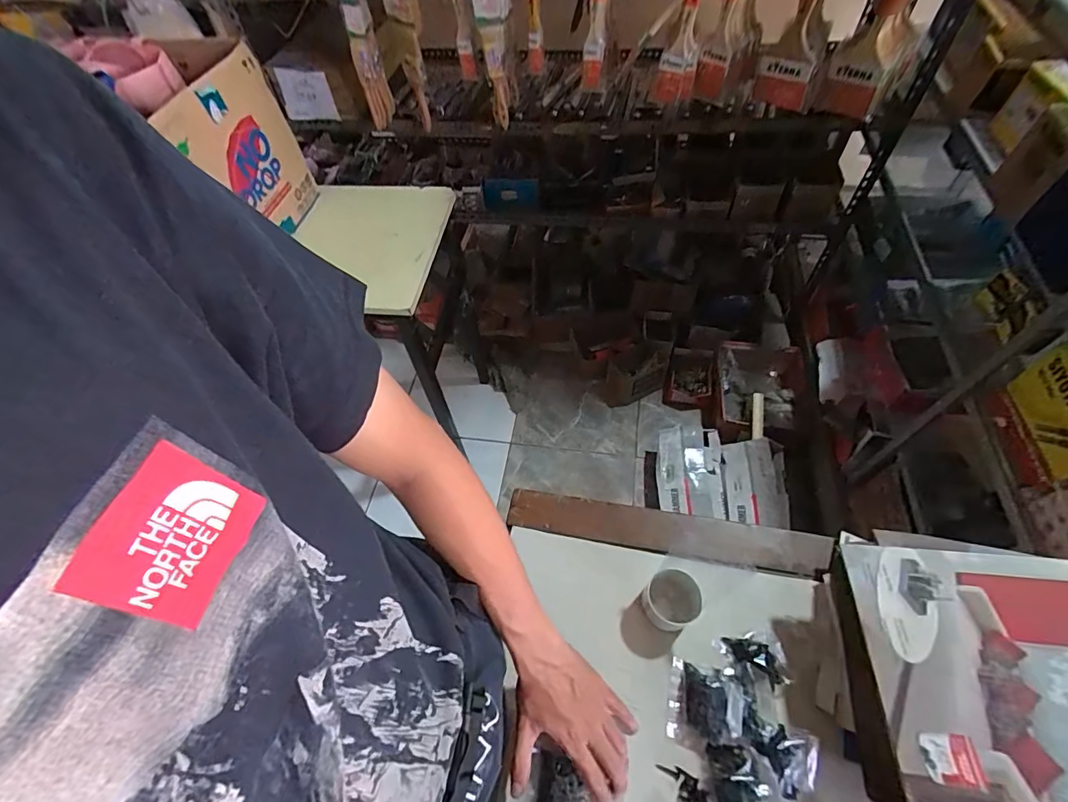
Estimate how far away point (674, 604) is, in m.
0.529
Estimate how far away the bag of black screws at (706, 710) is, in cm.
50.1
